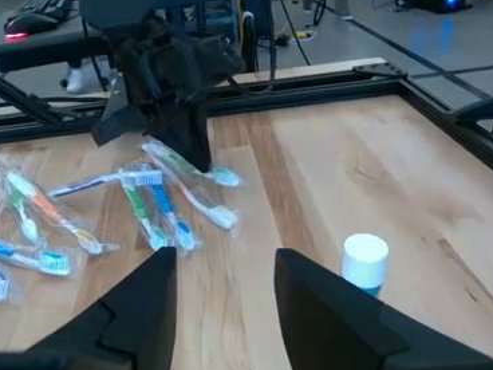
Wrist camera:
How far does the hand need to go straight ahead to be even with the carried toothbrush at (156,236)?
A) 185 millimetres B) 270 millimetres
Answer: B) 270 millimetres
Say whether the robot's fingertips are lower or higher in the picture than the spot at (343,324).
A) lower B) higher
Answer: B) higher
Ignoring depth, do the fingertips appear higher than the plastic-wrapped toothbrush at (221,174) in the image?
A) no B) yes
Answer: A) no
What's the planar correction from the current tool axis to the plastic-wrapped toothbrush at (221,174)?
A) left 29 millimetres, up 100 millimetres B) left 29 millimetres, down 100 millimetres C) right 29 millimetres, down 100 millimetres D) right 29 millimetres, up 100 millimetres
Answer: C) right 29 millimetres, down 100 millimetres
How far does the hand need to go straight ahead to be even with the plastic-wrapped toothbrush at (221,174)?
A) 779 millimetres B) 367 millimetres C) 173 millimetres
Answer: B) 367 millimetres
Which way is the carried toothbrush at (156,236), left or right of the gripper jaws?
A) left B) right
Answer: A) left
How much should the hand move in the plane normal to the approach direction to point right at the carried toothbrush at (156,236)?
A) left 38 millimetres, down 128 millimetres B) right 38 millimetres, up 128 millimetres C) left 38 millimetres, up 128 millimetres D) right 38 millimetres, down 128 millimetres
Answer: A) left 38 millimetres, down 128 millimetres
